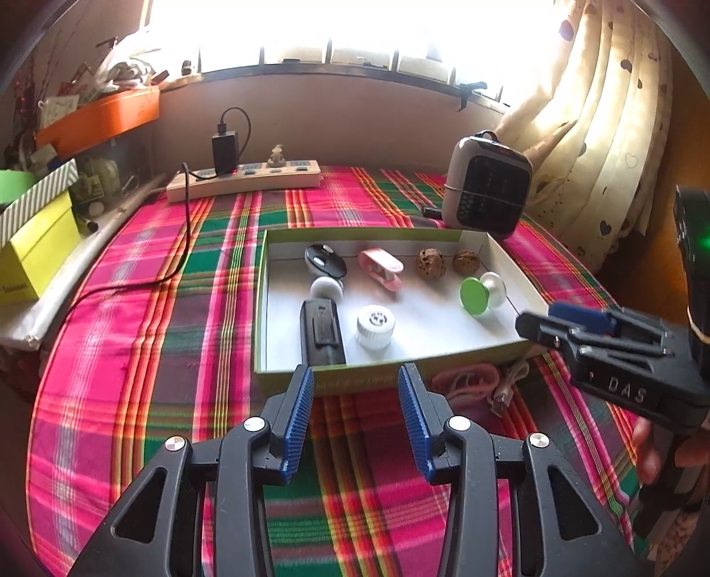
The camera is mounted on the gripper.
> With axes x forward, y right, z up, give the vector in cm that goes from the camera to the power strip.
(37.6, -8.3, 19.4)
